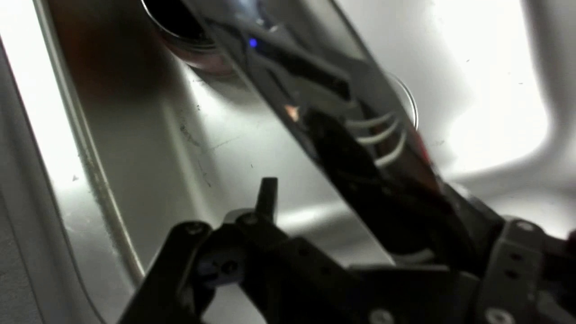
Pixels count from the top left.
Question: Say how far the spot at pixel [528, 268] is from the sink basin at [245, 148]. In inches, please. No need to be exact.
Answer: 12

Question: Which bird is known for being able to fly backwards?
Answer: the hummingbird

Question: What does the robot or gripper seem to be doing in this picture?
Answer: handling a shiny object

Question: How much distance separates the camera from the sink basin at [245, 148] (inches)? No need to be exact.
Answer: 14

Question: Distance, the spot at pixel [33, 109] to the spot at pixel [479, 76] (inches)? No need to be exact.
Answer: 16

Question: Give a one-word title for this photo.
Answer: Reflections

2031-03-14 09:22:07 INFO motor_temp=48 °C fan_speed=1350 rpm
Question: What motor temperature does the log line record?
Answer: 48 °C

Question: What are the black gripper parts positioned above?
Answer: a shiny metal basin

